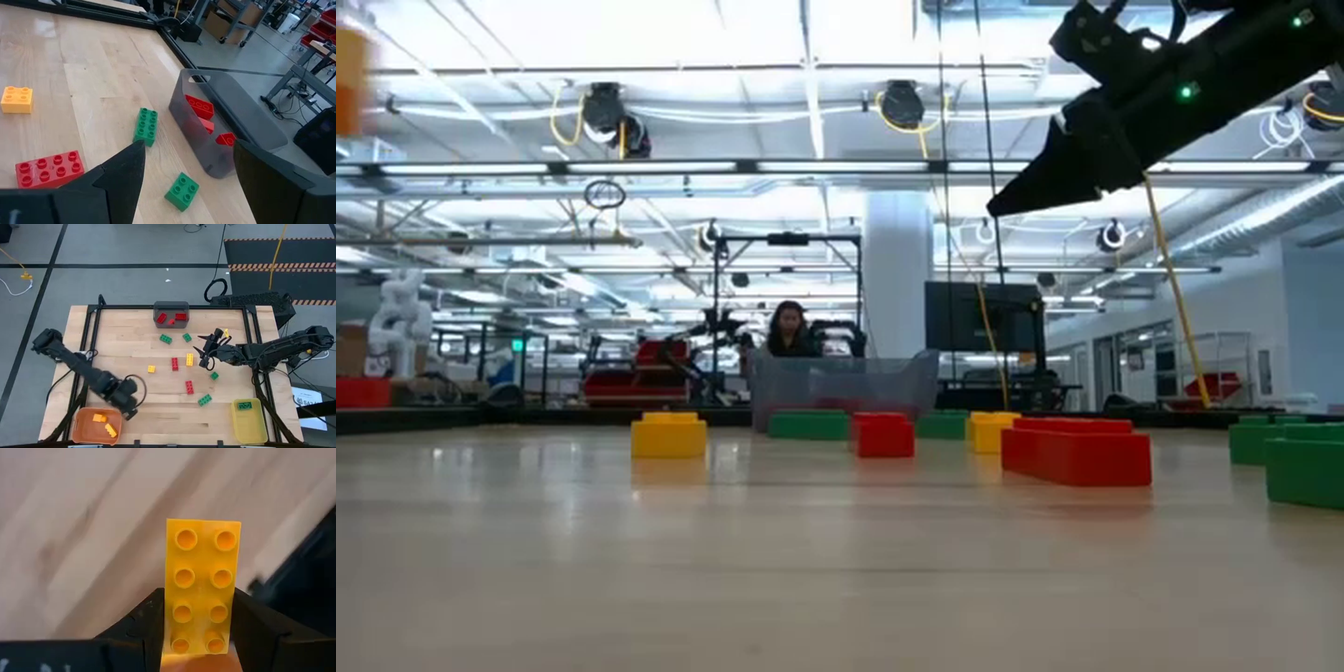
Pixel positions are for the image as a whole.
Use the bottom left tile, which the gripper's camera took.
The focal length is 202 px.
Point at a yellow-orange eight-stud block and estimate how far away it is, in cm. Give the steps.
Pixel: (201, 573)
Opposite edges: (200, 654), (203, 520)
Apparent size = sqrt((203 - 200)**2 + (654 - 520)**2) = 134 px
Physical size ~ 6.1 cm
Distance = focal length * physical size / apparent size = 202 * 6.1 / 134 = 9.2 cm
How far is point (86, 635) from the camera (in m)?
0.244
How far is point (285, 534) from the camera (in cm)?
27.6
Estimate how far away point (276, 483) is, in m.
0.244
